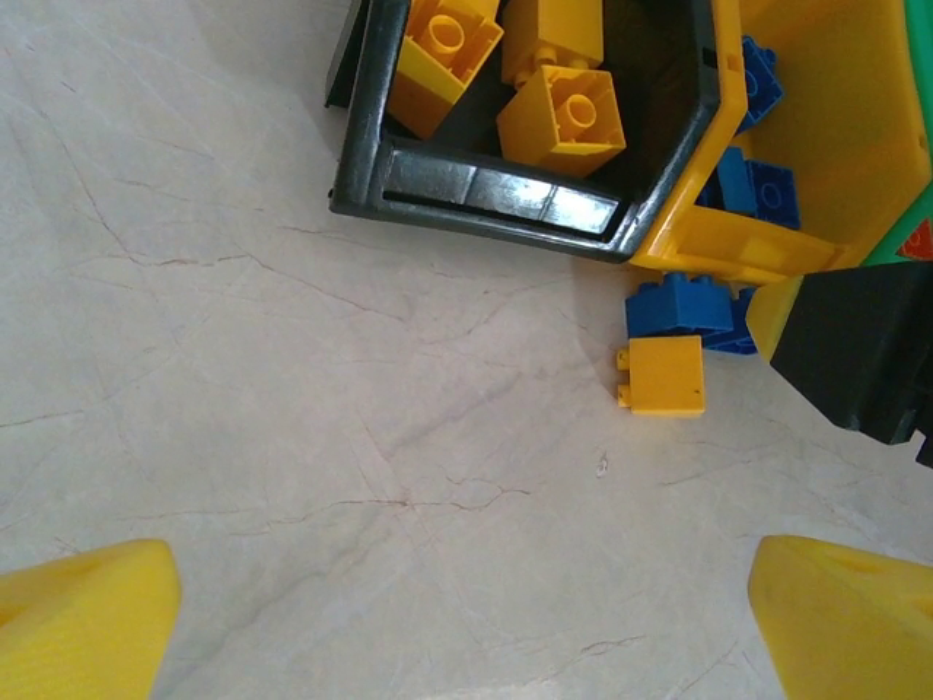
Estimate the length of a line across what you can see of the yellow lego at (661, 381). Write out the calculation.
True size ~ 3.3 cm
Endpoints: (661, 337), (661, 416)
Apparent size = 416 - 337 = 79 px
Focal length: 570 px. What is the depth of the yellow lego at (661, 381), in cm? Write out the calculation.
Depth = focal length * true size / apparent size = 570 * 3.3 / 79 = 23.8 cm
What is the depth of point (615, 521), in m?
0.241
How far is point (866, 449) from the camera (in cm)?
31.6
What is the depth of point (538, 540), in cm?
22.5
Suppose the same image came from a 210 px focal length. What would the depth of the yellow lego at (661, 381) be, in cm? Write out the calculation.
Depth = focal length * true size / apparent size = 210 * 3.3 / 79 = 8.8 cm
